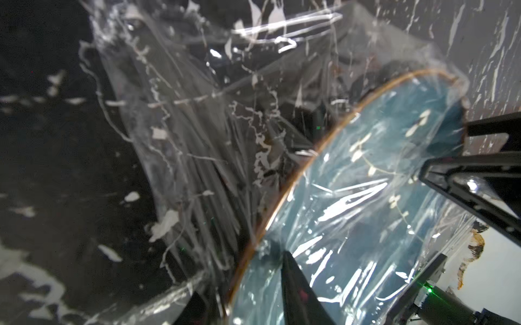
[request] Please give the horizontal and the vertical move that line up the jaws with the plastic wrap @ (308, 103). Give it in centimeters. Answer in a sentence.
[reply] Correction is 2.7 cm to the right and 7.0 cm up.
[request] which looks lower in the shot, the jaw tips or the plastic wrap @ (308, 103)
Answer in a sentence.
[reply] The jaw tips are lower in the shot.
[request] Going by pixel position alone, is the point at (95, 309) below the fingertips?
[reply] Yes.
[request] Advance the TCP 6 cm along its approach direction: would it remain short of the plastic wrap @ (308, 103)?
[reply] No
